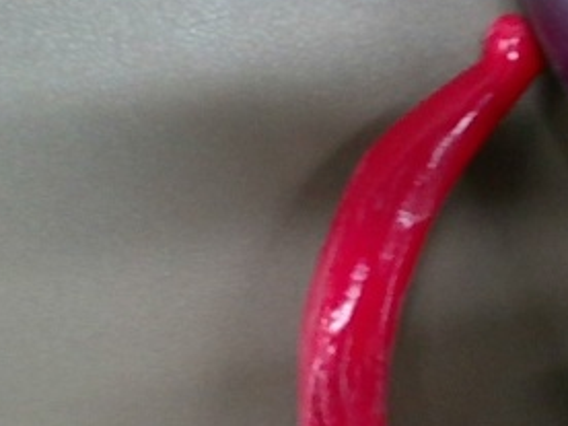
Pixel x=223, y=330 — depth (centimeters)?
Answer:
approx. 16.3 centimeters
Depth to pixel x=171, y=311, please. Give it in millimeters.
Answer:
approx. 162 millimeters
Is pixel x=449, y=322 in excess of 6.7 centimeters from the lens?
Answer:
yes
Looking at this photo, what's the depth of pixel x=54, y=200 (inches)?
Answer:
approx. 6.3 inches
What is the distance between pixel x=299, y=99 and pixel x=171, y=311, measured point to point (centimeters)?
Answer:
approx. 4.9 centimeters
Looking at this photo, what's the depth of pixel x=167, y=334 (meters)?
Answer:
approx. 0.163 meters
